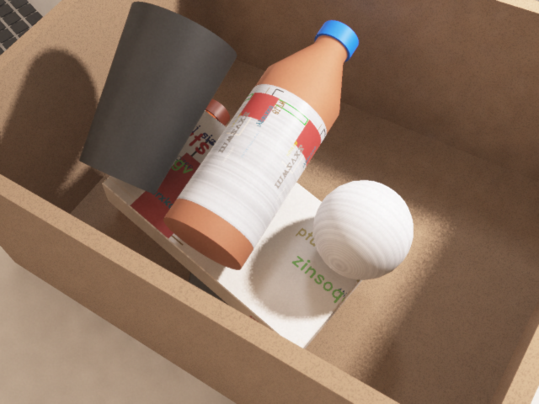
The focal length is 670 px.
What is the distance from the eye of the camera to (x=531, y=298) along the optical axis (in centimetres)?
51.0

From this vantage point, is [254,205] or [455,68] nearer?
[254,205]

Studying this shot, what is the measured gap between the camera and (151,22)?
1.408ft

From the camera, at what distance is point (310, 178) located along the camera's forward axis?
1.942ft

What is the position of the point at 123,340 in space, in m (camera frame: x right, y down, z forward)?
(-0.115, 0.109, 0.527)

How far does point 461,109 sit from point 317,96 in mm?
164

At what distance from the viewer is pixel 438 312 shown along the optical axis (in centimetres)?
51.1

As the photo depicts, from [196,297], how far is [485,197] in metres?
0.310

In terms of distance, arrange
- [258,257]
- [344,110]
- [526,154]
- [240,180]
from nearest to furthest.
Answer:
[240,180] → [258,257] → [526,154] → [344,110]

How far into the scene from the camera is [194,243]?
0.451 meters

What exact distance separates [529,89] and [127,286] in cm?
32.3

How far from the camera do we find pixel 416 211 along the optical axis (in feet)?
1.845

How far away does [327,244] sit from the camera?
42.9cm

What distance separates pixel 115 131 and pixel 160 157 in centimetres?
3.4

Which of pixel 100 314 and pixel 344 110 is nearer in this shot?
pixel 100 314

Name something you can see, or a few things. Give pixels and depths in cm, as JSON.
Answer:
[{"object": "bottle", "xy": [264, 151], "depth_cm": 43.1}, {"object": "cup", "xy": [154, 94], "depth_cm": 43.0}]

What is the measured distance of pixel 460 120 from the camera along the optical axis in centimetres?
56.4

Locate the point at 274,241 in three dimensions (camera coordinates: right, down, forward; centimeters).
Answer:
(0.4, 2.8, 47.7)
